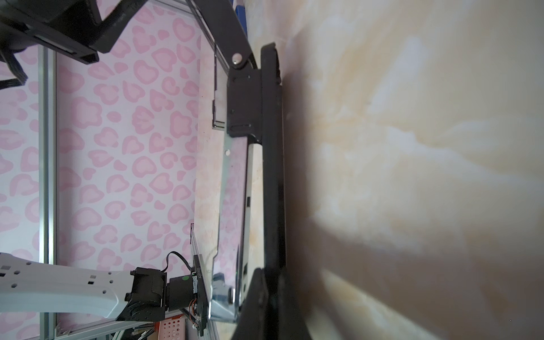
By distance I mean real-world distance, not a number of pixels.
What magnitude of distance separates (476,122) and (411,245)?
37 millimetres

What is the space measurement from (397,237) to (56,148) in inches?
32.61

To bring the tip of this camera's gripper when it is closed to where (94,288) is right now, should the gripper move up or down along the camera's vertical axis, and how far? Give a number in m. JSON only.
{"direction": "down", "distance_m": 0.144}

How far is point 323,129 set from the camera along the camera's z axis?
0.318ft

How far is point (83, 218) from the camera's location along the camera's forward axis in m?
0.611

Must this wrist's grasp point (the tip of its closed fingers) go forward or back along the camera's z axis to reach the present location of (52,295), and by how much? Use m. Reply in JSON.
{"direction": "forward", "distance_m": 0.204}

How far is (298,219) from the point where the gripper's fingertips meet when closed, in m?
0.036

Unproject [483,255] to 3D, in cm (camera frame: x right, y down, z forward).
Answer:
(5.2, 1.9, 4.7)

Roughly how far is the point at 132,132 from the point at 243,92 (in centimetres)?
70.7

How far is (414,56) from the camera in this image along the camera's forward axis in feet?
0.198

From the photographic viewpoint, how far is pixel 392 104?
0.066 metres

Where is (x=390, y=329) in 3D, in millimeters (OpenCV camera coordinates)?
(42, 52, 66)

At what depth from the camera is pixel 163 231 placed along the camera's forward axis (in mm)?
715

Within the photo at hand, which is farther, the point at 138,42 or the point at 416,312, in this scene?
the point at 138,42

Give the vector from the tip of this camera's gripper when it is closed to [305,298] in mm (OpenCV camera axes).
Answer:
(21, 17, 14)

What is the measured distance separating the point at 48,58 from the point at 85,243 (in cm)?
51.7

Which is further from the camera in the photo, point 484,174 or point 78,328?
point 78,328

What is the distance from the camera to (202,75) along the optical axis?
22.91 inches

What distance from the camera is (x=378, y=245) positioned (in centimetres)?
7.0

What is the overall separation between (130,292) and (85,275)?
0.259 feet

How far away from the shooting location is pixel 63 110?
0.567 meters

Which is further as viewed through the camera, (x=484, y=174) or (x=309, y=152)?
(x=309, y=152)

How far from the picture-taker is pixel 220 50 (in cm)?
11.5

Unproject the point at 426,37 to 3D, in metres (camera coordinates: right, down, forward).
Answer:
(0.047, -0.038, 0.057)

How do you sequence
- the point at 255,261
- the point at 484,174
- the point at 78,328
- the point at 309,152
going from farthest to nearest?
the point at 78,328, the point at 255,261, the point at 309,152, the point at 484,174

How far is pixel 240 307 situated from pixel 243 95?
0.103 m

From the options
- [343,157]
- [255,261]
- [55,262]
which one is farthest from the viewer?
[55,262]
